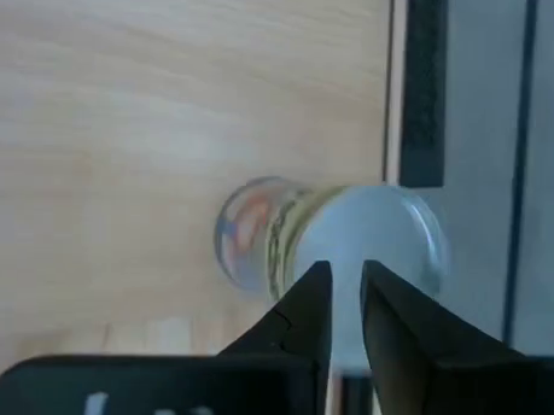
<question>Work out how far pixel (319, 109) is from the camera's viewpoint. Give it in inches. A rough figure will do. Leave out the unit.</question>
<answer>8</answer>
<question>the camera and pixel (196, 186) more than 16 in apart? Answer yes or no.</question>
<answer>no</answer>
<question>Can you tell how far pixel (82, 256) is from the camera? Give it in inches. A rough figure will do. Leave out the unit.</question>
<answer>7</answer>
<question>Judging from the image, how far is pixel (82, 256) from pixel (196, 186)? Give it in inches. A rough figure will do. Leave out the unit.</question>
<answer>2</answer>
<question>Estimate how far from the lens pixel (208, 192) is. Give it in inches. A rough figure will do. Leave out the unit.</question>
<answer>8</answer>
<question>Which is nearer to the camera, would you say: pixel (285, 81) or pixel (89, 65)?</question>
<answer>pixel (89, 65)</answer>
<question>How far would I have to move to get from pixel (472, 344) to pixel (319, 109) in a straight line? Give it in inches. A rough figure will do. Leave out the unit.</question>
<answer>7</answer>
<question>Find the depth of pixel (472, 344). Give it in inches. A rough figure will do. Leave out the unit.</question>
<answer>2</answer>
